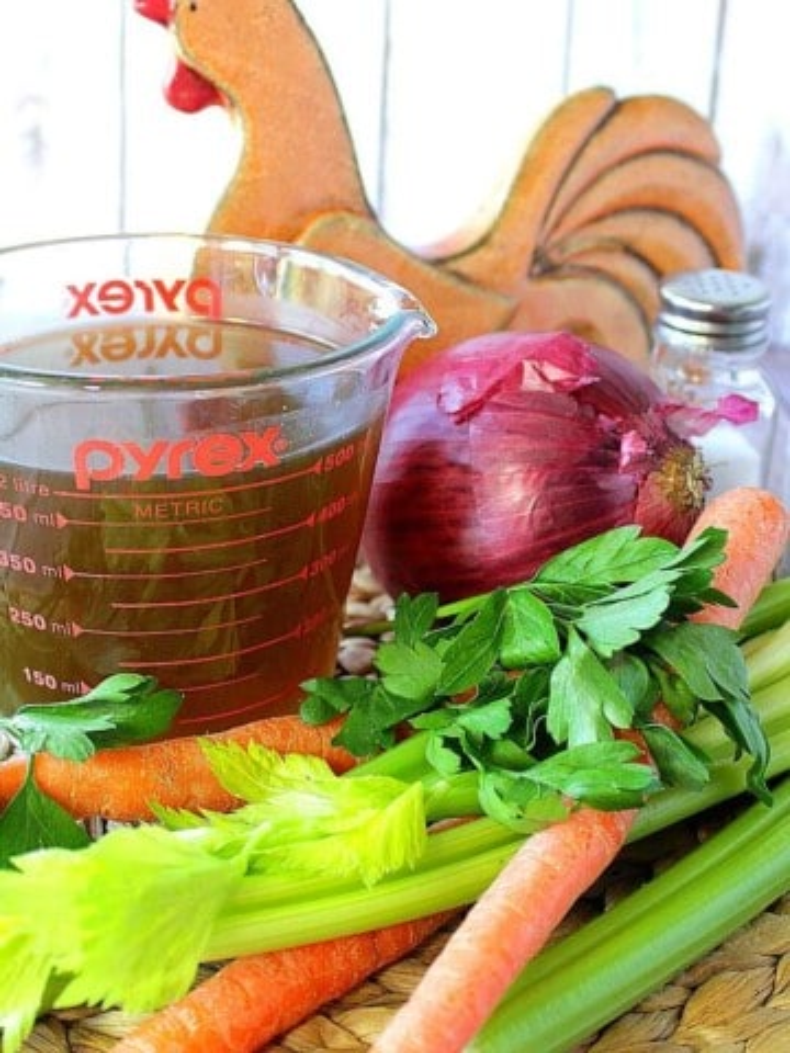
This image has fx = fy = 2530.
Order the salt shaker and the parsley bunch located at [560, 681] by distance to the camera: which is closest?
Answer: parsley bunch
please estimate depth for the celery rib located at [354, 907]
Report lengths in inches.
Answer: 22.8
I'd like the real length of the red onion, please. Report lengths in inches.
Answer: 4.2
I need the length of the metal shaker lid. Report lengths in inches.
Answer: 1.3
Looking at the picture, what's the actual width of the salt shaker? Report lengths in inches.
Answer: 1.3
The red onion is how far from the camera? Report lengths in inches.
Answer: 27.3
